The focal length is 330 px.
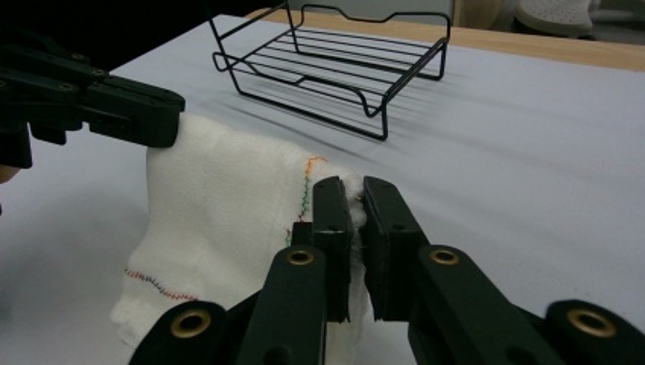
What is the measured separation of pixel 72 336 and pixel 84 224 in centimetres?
10.3

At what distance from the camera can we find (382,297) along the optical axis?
77 mm

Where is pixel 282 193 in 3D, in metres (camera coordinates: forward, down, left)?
(0.128, 0.005, 0.015)

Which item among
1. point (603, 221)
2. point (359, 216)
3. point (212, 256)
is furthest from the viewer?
point (603, 221)

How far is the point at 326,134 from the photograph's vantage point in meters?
0.301

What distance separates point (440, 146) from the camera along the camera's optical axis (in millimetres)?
263

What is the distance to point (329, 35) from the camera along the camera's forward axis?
1.499 ft

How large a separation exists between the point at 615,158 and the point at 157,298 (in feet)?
0.989

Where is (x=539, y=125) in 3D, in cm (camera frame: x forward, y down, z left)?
(26.1, -4.5, -17.3)

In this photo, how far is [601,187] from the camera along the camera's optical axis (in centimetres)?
21.1

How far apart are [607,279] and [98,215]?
0.355 metres

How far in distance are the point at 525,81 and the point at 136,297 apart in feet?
1.155

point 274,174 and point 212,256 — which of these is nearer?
point 274,174

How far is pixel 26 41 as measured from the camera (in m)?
0.174

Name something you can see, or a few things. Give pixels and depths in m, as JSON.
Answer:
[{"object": "cloth", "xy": [228, 201], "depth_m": 0.149}]

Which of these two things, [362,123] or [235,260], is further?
[362,123]

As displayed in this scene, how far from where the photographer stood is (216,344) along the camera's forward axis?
0.158 feet

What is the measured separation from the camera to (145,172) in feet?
1.012
